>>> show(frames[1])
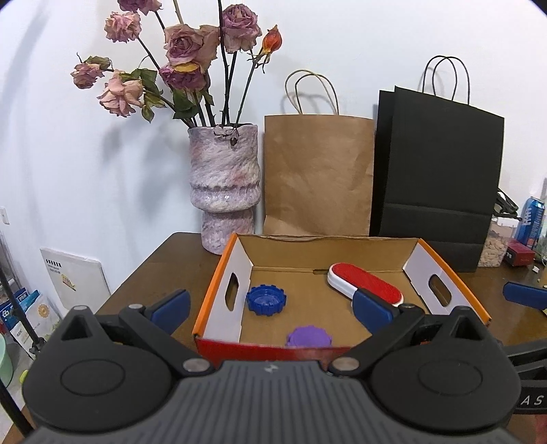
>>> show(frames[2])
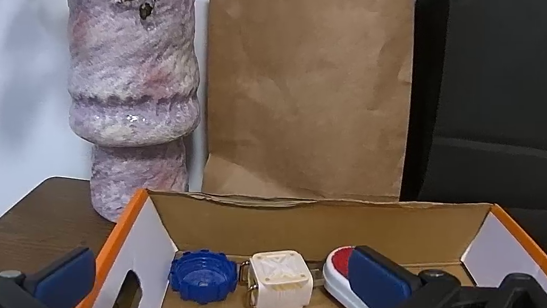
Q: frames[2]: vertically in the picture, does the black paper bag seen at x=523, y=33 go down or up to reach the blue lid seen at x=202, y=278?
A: Down
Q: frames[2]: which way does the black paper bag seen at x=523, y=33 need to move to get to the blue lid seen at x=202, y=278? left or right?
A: Left
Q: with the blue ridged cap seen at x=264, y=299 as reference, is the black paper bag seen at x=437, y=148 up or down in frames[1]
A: Up
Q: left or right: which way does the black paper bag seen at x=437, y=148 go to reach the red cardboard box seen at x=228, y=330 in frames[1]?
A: Left
